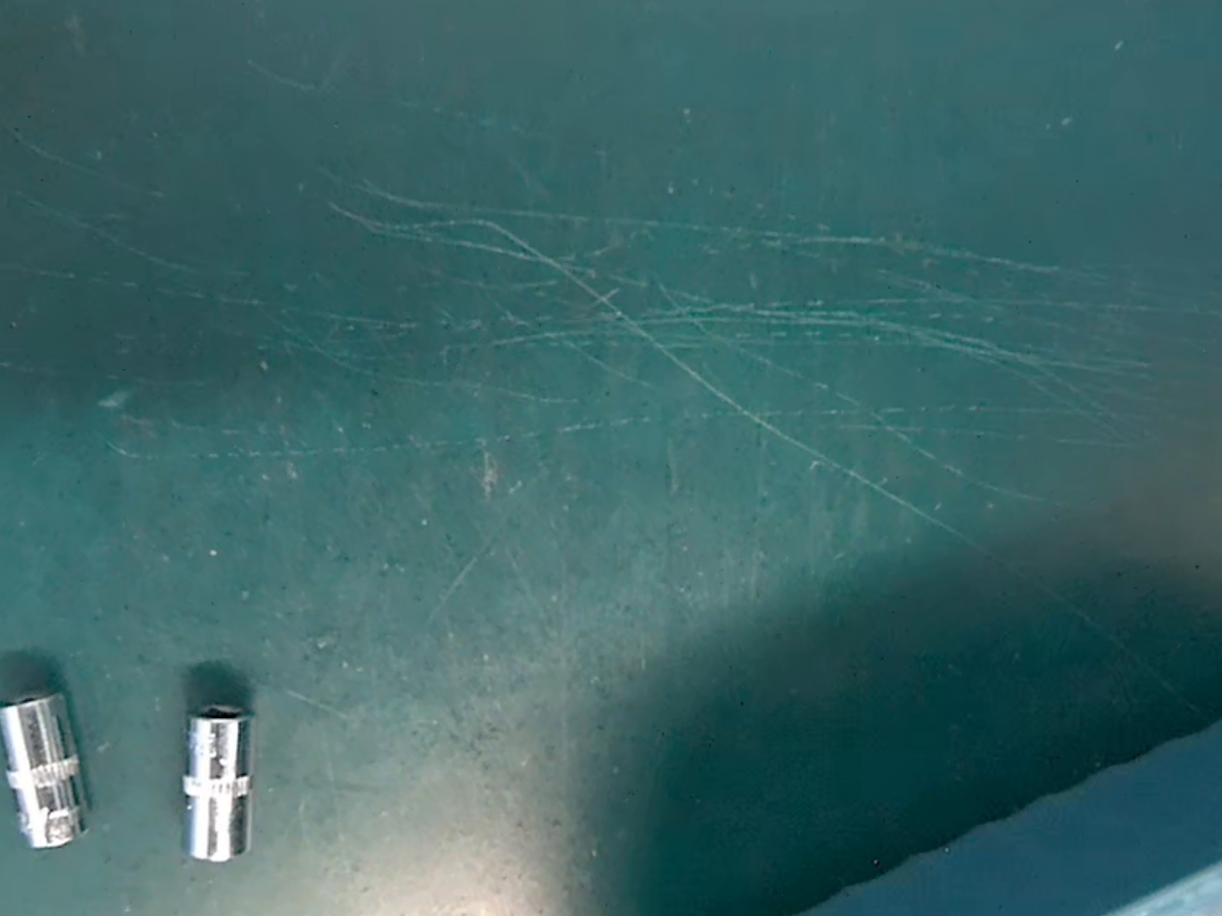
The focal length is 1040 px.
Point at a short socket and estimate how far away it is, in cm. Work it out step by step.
Position in the image: (220, 732)
Edge pixels: (216, 861), (220, 706)
Span in pixels = √((220 − 216)² + (861 − 706)²) = 155 px
Real span ≈ 2.9 cm
Depth = focal length × real span / span in pixels = 1040 × 2.9 / 155 = 19.5 cm
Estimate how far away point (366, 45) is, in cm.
19.0
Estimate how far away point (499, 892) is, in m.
0.212
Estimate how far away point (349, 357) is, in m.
0.196
